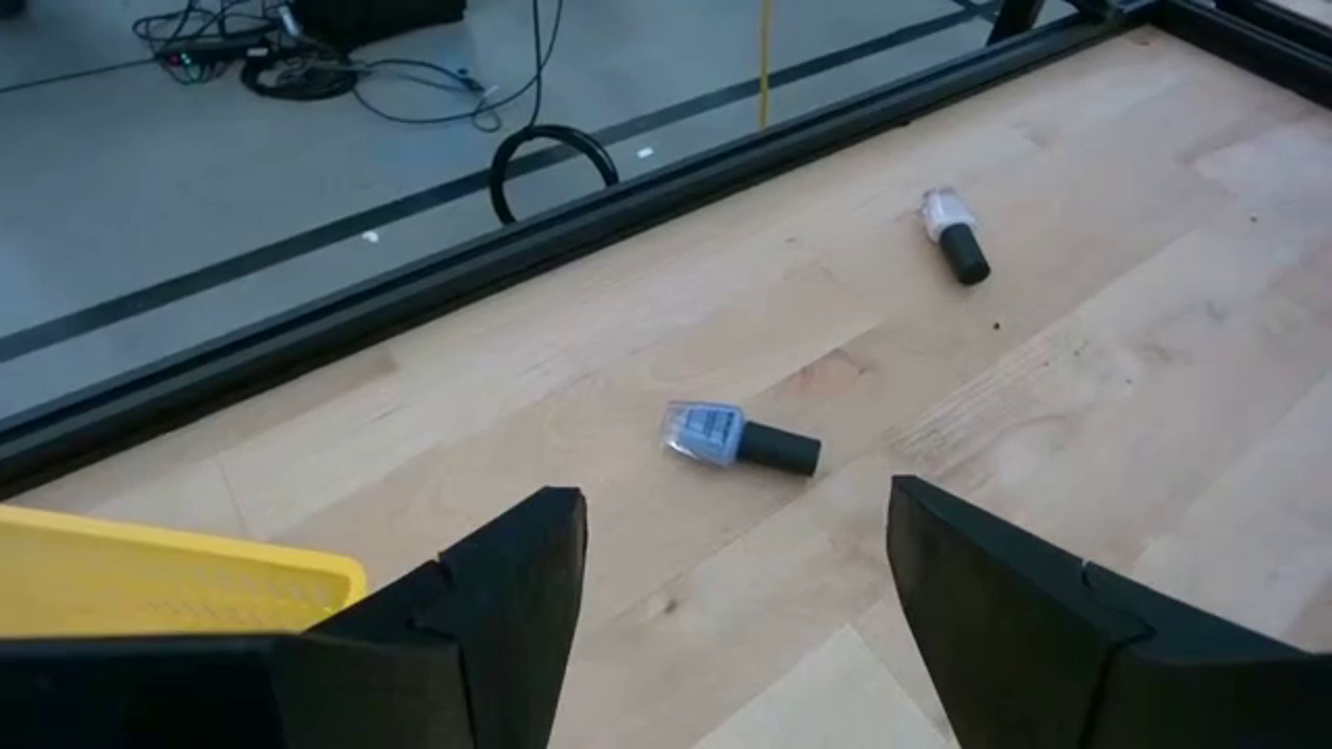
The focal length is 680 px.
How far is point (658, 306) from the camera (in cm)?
31.9
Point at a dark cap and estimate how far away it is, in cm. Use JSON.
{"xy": [775, 448], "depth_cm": 26.5}
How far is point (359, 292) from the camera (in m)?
0.289
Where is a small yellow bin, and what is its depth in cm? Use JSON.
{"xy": [98, 579], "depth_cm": 19.8}
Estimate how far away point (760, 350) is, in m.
0.306
